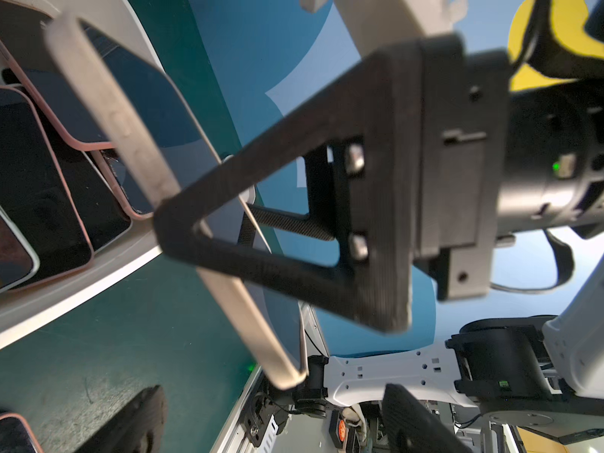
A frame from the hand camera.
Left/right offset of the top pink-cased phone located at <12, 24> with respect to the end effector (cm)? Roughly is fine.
23 cm to the left, approximately.

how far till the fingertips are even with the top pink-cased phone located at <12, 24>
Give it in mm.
It's 212 mm.

